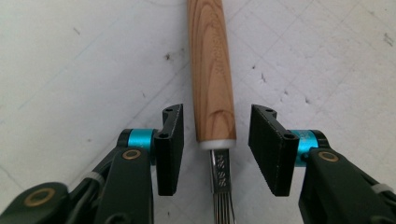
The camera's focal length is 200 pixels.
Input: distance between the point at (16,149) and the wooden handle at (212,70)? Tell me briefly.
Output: Best guess: 11.3 cm.
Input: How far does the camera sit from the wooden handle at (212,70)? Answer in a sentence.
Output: That's 10.9 cm.
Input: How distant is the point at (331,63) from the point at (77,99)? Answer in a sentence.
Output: My estimate is 15.8 cm.
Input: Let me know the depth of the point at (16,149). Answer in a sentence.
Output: I'd estimate 10.8 cm.
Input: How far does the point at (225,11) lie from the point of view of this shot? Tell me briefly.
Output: Maybe 13.1 cm.
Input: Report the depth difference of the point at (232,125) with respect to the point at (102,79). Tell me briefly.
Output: Something like -2.1 cm.
